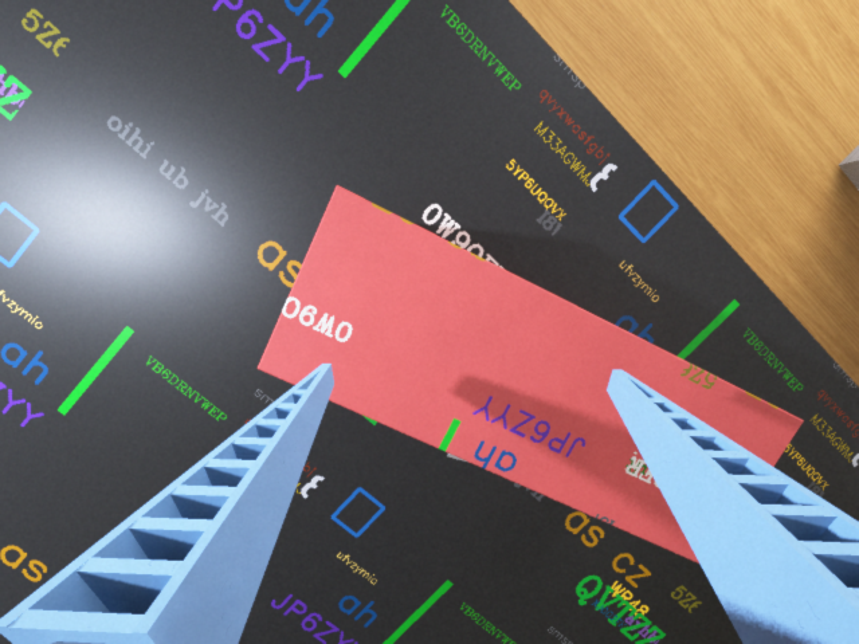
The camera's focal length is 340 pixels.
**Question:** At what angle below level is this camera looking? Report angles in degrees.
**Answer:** 82°

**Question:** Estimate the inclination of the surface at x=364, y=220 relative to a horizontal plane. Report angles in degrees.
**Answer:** 0°

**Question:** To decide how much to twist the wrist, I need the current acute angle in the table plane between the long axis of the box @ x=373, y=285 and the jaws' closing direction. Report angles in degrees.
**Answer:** 25°

